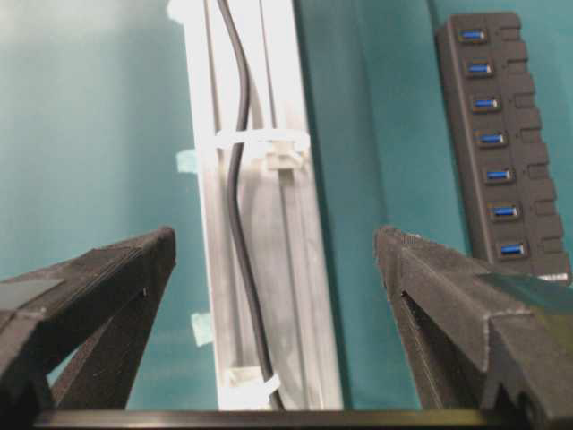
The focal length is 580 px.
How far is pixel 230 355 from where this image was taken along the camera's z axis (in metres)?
0.280

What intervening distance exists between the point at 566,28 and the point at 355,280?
0.676 ft

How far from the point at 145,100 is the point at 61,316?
256 millimetres

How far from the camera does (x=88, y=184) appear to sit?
1.032 feet

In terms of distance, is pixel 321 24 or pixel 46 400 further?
pixel 321 24

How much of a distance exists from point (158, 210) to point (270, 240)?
0.225 feet

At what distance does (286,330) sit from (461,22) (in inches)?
7.94

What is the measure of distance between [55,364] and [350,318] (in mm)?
238

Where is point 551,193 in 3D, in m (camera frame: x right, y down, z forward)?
(0.148, -0.016, 0.319)

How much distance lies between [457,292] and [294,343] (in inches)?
7.63

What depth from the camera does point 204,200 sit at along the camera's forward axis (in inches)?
11.46

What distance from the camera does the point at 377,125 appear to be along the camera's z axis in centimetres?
33.4

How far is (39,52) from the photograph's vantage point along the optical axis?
0.326 m

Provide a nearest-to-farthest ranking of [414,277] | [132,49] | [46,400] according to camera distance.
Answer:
[46,400] → [414,277] → [132,49]

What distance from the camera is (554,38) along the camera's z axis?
0.354 m

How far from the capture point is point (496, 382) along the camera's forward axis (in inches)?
3.26

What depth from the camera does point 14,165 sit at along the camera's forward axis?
1.028 feet

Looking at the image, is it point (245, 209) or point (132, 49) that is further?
point (132, 49)

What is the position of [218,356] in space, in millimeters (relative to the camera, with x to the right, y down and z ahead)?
(-31, 64, 280)

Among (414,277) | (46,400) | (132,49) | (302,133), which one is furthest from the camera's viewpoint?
(132,49)

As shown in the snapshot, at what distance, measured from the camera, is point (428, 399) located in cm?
12.4

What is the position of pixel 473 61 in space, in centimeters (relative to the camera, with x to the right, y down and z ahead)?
(10.8, -9.2, 33.0)

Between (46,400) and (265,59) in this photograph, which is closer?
(46,400)
